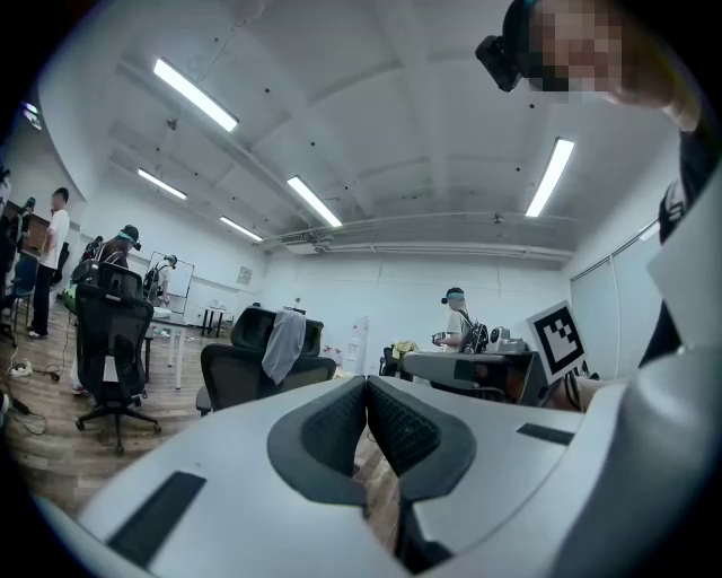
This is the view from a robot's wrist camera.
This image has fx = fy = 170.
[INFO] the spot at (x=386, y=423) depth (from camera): 3.3 inches
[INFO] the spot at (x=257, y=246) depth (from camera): 206.3 inches
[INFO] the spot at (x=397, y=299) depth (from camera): 142.7 inches
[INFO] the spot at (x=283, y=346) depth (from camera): 18.2 inches
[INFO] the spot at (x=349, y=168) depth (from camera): 106.9 inches
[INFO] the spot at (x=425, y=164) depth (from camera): 96.4 inches
